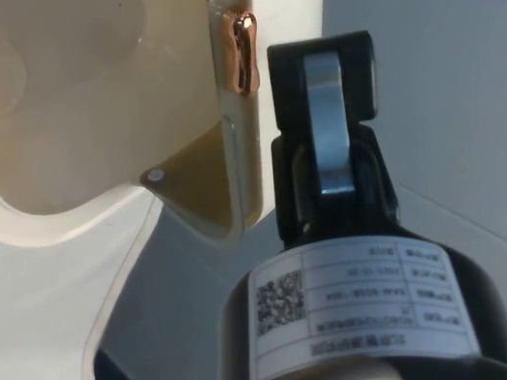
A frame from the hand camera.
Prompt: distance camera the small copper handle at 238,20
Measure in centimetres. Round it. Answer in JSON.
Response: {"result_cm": 25}

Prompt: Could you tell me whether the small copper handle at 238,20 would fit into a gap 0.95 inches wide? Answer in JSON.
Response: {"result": true}

